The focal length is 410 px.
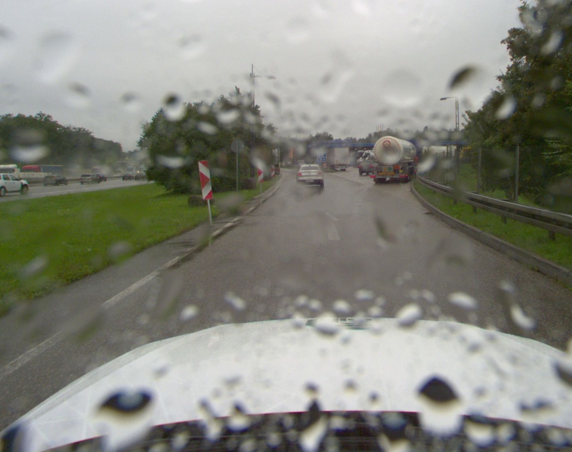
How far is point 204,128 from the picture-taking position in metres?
23.2

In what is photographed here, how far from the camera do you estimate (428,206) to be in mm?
13009

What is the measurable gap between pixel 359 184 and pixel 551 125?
608 inches

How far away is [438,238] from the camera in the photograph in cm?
803

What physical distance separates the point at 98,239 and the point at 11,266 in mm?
2042

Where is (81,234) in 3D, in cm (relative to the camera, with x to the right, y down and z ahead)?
(-396, 10, 872)

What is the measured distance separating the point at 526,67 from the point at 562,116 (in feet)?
8.25

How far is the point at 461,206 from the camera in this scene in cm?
1153

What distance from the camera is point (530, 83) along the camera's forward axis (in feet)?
48.6

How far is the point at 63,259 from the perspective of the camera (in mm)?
6890

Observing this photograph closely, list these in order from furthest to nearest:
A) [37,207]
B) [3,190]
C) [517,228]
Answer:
[3,190]
[37,207]
[517,228]

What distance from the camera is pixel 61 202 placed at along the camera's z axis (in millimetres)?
22727

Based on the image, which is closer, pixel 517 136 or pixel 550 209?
pixel 550 209

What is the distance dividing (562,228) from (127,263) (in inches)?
278

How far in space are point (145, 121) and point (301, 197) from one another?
9865 mm

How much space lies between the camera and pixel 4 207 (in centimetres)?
1846

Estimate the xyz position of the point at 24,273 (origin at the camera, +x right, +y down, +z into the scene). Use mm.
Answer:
(-3492, 581, 6152)

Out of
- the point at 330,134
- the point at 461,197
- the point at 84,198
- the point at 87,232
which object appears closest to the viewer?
the point at 87,232

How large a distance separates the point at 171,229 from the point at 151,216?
2903mm

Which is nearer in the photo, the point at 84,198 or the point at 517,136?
the point at 517,136

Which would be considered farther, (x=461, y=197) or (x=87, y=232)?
(x=461, y=197)

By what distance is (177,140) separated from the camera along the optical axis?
22305mm

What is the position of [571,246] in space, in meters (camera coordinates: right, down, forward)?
(4.34, 0.32, 5.81)
